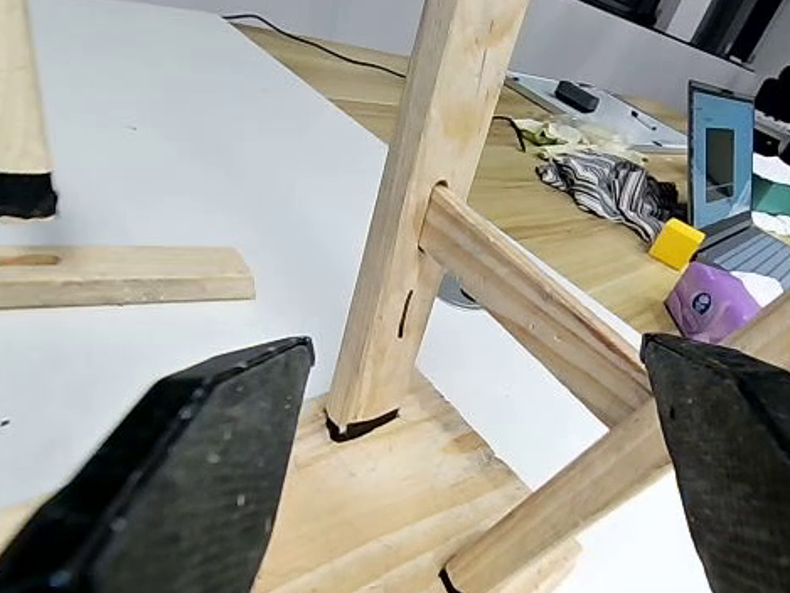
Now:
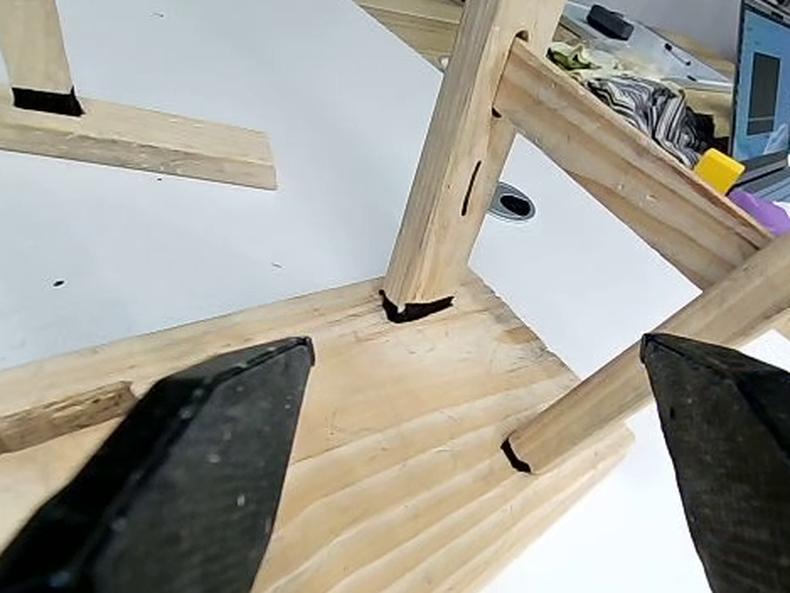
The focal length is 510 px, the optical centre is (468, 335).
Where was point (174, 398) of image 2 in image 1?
on the gripper
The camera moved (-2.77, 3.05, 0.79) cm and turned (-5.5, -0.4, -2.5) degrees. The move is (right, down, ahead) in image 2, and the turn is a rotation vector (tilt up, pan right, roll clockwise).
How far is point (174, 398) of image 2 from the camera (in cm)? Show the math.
In image 1: it moves with the camera, so can't triangulate
Depth by eye ≈ 6.6 cm
